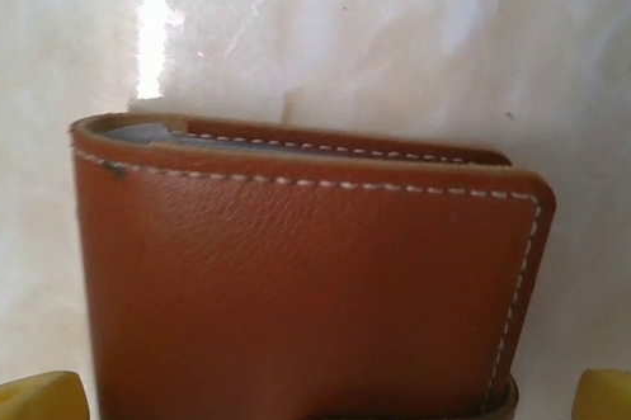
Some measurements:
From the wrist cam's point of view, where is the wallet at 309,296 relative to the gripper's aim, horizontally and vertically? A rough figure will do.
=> left: 0 cm, up: 3 cm
